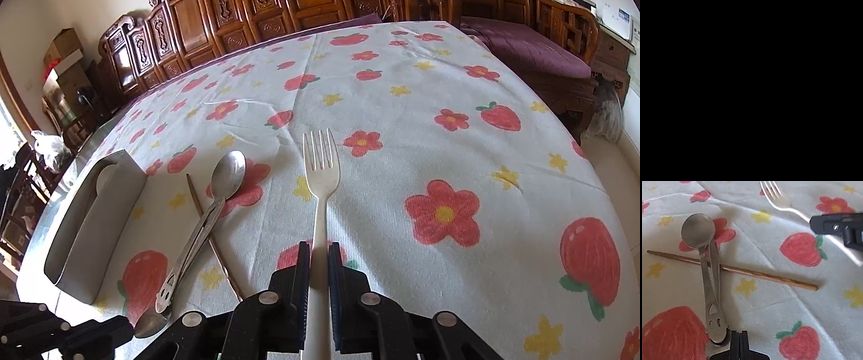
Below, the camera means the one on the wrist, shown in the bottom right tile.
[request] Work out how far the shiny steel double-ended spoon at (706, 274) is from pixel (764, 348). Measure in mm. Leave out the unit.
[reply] 97
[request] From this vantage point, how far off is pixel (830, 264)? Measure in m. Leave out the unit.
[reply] 0.20
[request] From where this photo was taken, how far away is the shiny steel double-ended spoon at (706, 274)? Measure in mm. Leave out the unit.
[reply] 205
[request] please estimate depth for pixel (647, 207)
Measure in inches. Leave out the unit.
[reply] 12
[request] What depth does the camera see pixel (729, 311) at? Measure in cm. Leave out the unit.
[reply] 18
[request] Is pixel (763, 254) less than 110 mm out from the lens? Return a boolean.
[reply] false
